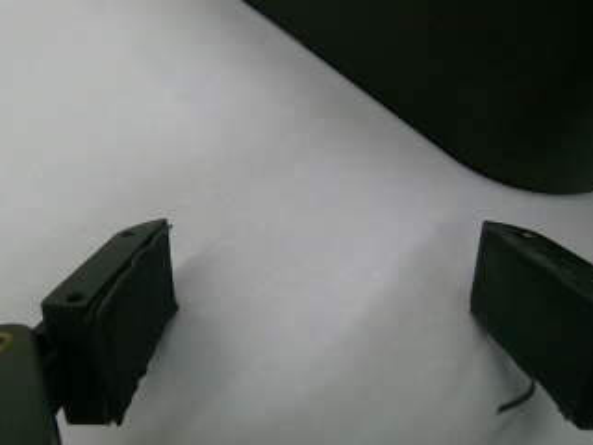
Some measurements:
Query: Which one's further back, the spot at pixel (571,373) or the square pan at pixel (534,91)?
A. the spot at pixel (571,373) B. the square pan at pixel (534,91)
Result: B
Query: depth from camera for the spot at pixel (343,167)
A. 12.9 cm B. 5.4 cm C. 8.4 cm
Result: A
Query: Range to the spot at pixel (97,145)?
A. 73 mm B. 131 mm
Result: B
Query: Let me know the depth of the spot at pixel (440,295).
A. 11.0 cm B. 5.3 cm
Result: A
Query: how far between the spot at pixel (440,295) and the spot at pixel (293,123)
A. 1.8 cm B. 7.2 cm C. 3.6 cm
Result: B
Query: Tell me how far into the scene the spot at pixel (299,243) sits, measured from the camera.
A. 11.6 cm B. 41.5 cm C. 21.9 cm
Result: A
